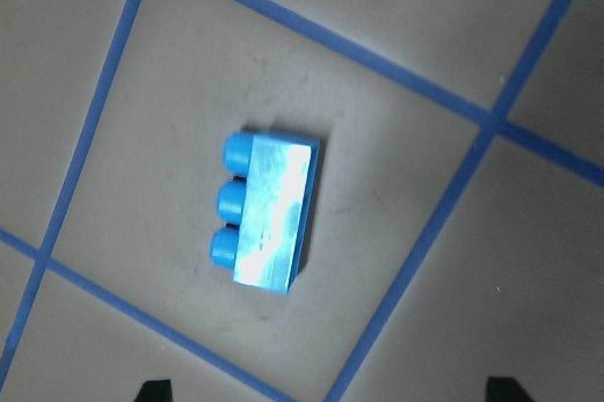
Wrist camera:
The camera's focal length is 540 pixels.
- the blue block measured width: 2.2 in
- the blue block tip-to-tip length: 3.8 in
